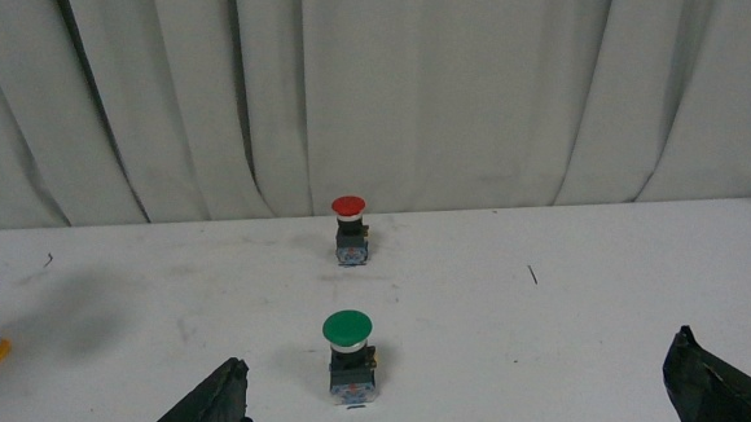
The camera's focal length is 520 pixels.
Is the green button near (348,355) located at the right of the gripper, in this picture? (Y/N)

N

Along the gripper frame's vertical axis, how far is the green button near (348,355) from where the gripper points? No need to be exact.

down 20 cm

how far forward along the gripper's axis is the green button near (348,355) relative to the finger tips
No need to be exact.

22 cm

